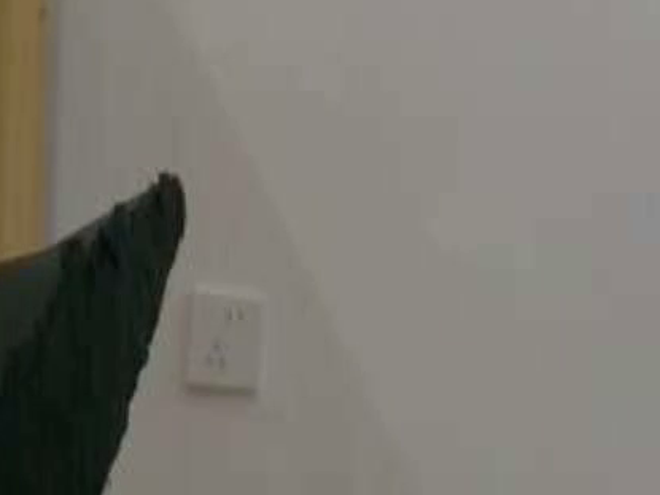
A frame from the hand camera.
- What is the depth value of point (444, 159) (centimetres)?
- 93.3 cm
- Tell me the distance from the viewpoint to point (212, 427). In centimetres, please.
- 94.3 cm
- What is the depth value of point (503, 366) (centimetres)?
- 95.5 cm
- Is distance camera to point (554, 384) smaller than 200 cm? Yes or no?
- yes
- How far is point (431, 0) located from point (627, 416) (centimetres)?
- 47.0 cm
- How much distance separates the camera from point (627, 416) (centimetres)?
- 96.7 cm
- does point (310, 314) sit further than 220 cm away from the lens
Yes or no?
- no
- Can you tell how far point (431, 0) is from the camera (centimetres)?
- 91.7 cm
